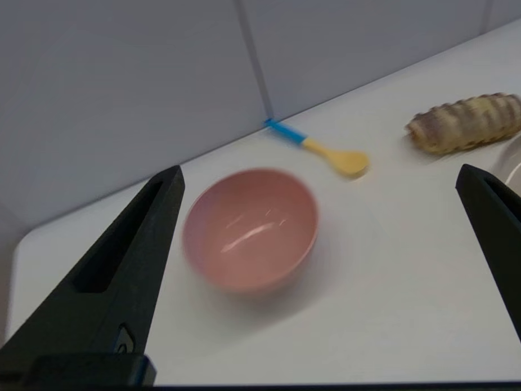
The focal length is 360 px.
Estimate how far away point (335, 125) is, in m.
0.56
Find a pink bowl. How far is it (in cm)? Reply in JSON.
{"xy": [251, 229], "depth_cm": 44.6}
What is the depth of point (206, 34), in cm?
44.8
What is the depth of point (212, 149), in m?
0.57
